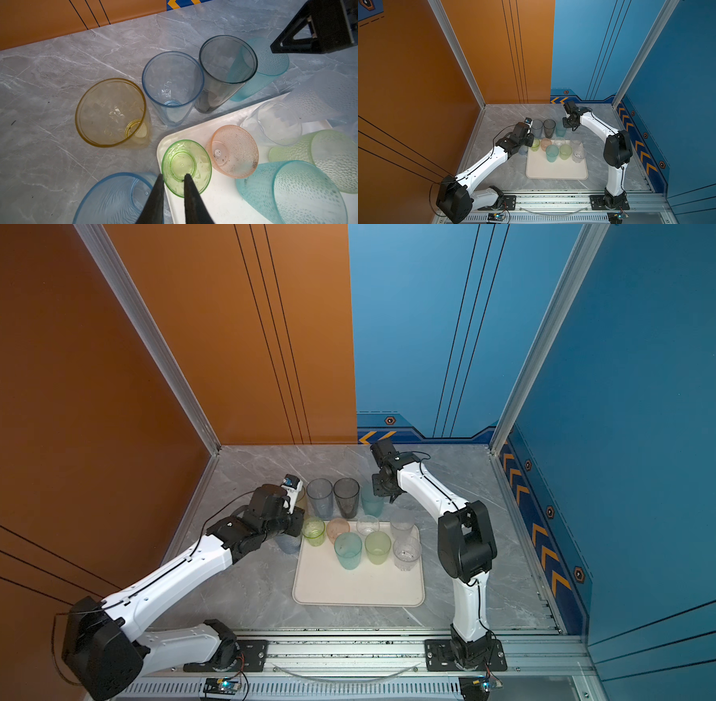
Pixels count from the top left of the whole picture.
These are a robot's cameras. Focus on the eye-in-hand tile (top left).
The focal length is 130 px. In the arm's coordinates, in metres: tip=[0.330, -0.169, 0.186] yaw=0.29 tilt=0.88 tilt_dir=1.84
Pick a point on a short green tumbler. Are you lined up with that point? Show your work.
Short green tumbler: at (180, 164)
Going straight down, the gripper lands at: (172, 173)
Offset right in the image ≈ 0.017 m
Offset up in the image ≈ 0.015 m
Image right, in the arm's axes = (cos(yaw), sin(yaw)) = (cos(0.29), sin(0.29)) = (0.958, 0.286)
Image up, in the arm's axes = (-sin(yaw), cos(yaw)) = (-0.286, 0.958)
Move = offset right * image right + offset up * image up = 0.017 * (0.958, 0.286) + 0.015 * (-0.286, 0.958) = (0.012, 0.019) m
New position = tip + move = (0.330, -0.169) + (0.012, 0.019) = (0.342, -0.150) m
Distance to move = sqrt(0.012^2 + 0.019^2) = 0.022 m
Lined up (within 0.02 m)? 0.022 >= 0.02, so no
